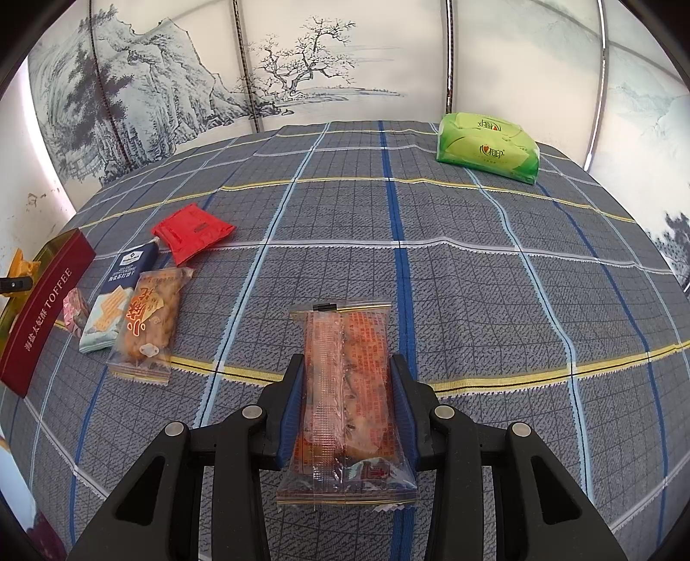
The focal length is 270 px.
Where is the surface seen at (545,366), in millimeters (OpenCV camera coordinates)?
(113, 42, 115)

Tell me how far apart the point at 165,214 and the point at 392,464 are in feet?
1.148

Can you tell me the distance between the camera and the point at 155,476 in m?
0.045

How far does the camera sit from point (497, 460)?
0.061 m

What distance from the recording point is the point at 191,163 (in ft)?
1.343

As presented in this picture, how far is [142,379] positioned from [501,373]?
0.691 ft

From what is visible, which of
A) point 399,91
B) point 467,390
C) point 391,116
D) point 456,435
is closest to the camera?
point 456,435

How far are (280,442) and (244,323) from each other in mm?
101

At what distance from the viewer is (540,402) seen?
103 millimetres

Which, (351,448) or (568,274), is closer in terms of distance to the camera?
(351,448)

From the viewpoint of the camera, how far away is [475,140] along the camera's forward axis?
0.251 metres

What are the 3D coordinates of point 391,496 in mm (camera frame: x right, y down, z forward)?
(17, 77, 78)

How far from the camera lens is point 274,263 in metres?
0.187

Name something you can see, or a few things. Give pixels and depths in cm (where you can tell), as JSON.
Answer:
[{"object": "peanut packet", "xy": [148, 319], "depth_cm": 13.6}, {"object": "pink candy", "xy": [75, 310]}, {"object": "navy biscuit packet", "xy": [120, 285], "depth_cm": 16.8}, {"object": "green tissue pack", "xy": [487, 146], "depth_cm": 24.8}, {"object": "red packet", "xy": [192, 231], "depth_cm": 20.8}]

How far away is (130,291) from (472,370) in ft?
0.810

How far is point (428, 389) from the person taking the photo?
0.091m

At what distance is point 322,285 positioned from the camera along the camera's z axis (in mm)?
168

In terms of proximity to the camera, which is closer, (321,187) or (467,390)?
(467,390)
